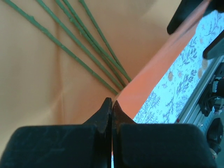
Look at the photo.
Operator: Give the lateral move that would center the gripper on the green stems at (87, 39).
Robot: Left: 3.4 centimeters.
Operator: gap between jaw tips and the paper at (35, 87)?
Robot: 9.2 centimeters.
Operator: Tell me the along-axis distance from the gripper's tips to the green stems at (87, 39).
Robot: 8.8 centimeters.
